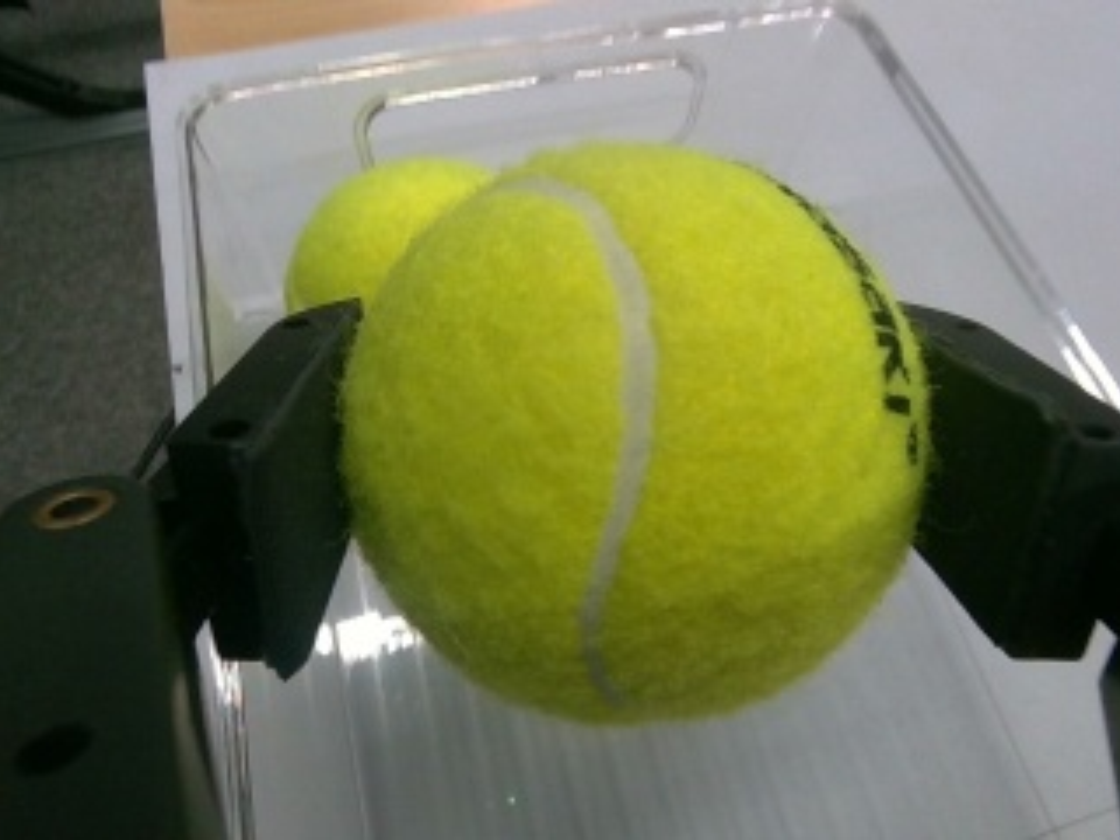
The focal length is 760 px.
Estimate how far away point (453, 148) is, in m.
0.249
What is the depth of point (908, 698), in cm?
18.3
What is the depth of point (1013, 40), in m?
0.289
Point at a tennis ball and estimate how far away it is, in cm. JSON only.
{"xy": [638, 446], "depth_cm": 7.3}
